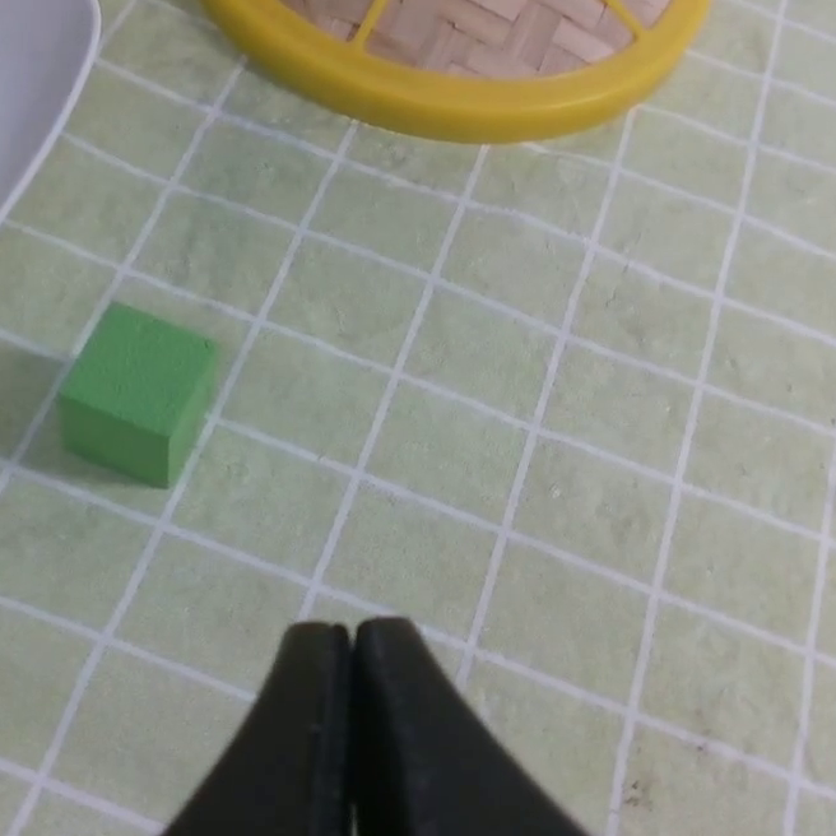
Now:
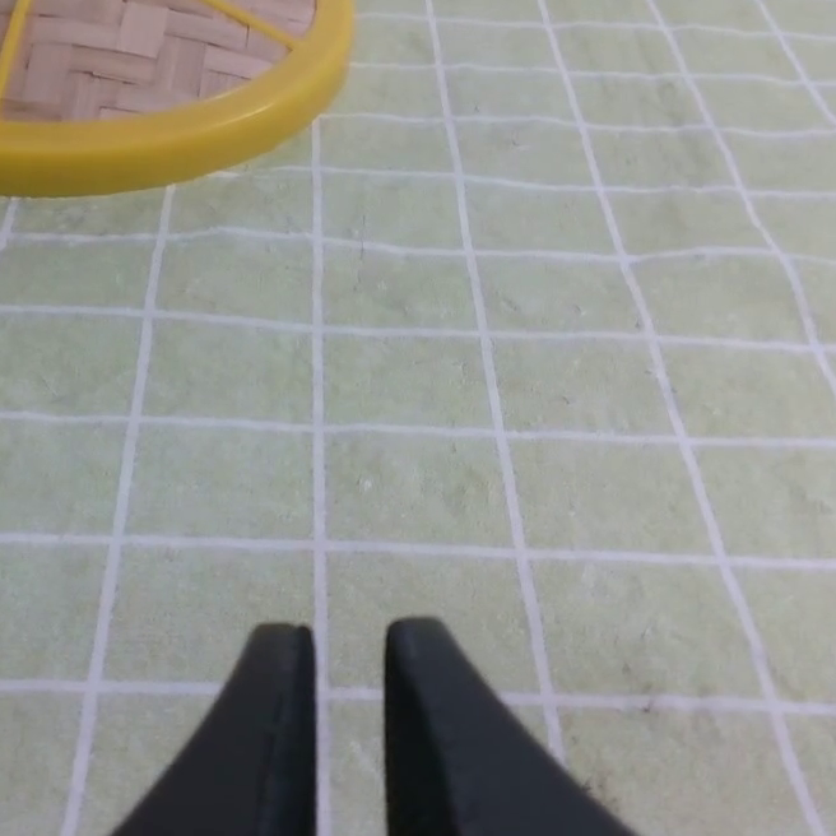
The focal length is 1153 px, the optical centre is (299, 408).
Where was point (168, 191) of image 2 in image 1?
[482, 152]
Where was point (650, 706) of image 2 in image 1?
[704, 746]
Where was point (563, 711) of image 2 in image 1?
[639, 726]
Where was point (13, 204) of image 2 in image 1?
[352, 127]
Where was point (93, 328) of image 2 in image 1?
[387, 276]
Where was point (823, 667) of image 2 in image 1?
out of view
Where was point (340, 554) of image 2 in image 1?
[517, 544]
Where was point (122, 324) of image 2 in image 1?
[410, 282]
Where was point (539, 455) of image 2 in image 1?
[702, 513]
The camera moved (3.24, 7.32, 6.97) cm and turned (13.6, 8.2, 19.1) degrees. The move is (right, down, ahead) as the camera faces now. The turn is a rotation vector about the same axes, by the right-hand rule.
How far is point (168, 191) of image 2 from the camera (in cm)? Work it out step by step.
Match in image 1: (482, 152)
Lens distortion: small
Corrected for the turn = (482, 152) rotated by (-13.6, -8.2, -19.1) degrees = (269, 409)
Disparity in y = 409 - 191 = 218 px
Pixels from centre = 409 - 408 = 1 px
Depth = (focal length * move down - pixels from centre * move ahead) / disparity = (1153 * 7.32 - 1 * 6.97) / 218 = (8439.96 - 6.97) / 218 = 8432.99 / 218 = 38.7 cm
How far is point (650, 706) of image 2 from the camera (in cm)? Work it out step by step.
Match in image 1: (704, 746)
Lens distortion: small
Corrected for the turn = (704, 746) rotated by (-13.6, -8.2, -19.1) degrees = (692, 904)
Disparity in y = 904 - 706 = 198 px
Pixels from centre = 904 - 408 = 496 px
Depth = (focal length * move down - pixels from centre * move ahead) / disparity = (1153 * 7.32 - 496 * 6.97) / 198 = (8439.96 - 3457.12) / 198 = 4982.84 / 198 = 25.2 cm
